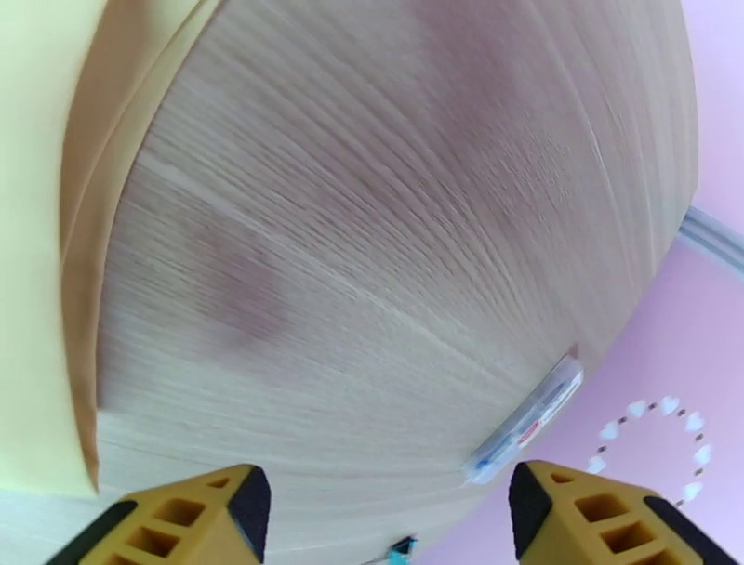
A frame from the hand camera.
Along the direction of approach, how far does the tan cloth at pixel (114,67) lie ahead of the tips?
I'd say 1.5 centimetres.

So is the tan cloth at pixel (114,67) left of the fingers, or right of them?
Going by the photo, left.

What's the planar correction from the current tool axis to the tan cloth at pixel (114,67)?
Move 6.1 centimetres left and 10.2 centimetres up.

